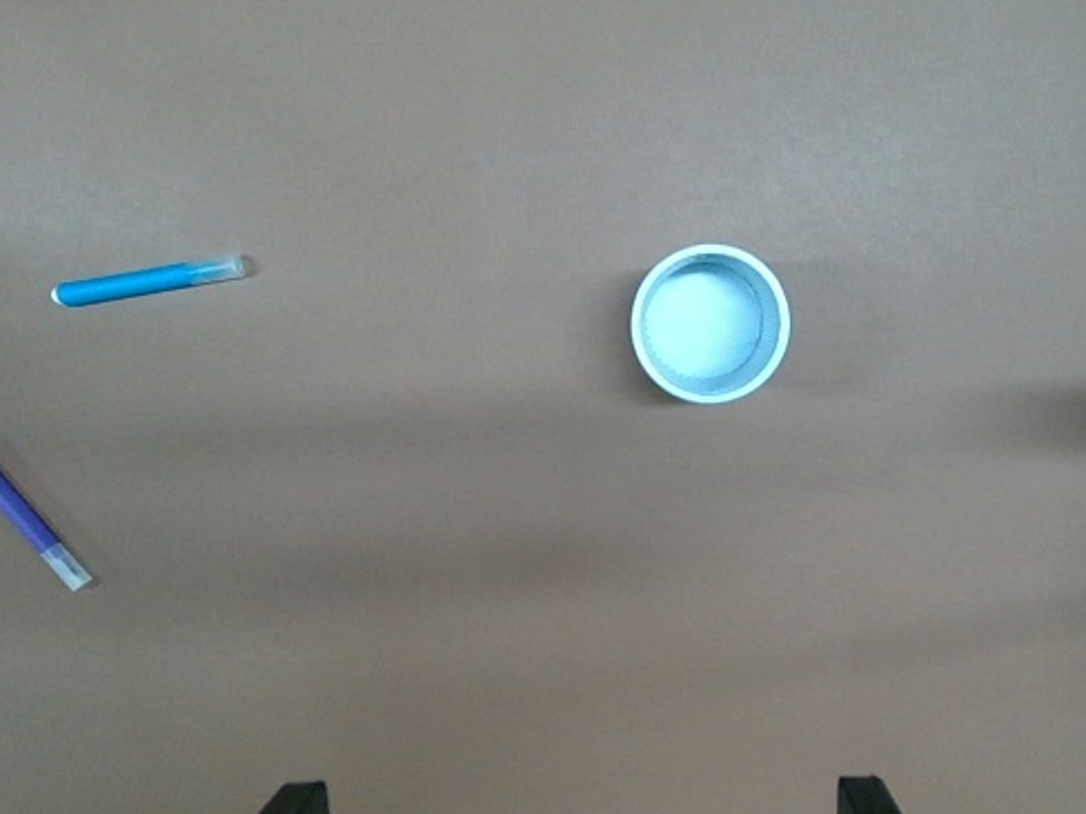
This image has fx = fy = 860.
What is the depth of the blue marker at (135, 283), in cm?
59.7
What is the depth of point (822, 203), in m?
0.56
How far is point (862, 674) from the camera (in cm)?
64.0
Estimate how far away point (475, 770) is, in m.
0.67
